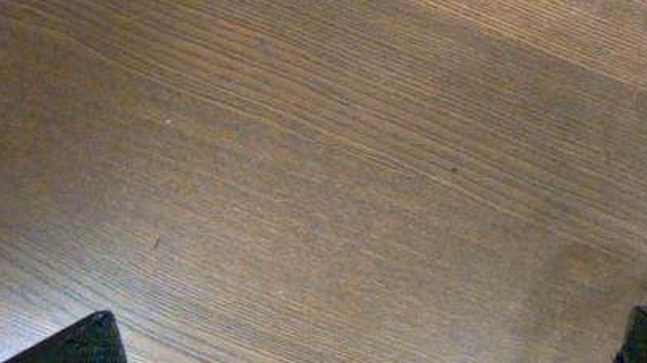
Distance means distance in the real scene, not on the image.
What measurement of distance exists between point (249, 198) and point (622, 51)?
0.26m

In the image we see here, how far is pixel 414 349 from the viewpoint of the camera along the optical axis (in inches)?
13.32

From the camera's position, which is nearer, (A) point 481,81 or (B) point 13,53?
(A) point 481,81

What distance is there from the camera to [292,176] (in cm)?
34.2

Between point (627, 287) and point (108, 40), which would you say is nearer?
point (627, 287)

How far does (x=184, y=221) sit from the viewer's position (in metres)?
0.35

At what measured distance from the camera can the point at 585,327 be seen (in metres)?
0.32

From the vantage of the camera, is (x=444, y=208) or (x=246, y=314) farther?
(x=246, y=314)

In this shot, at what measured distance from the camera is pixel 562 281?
323mm

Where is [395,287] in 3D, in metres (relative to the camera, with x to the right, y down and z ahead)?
(0.048, 0.069, 0.338)

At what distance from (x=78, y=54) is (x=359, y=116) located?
0.19 metres

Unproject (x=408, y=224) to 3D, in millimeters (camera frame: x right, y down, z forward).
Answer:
(56, 28, 334)

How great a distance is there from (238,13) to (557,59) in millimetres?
210

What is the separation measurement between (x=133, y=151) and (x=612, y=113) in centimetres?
31.5

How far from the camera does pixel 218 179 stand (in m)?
0.35

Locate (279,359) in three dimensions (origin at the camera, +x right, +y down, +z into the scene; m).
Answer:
(-0.028, 0.117, 0.351)

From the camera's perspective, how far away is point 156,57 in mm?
349

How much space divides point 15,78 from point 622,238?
0.42 meters

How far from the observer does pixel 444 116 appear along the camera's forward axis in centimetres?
32.6

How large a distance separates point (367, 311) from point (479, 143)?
13.2cm

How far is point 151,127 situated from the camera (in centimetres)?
35.3
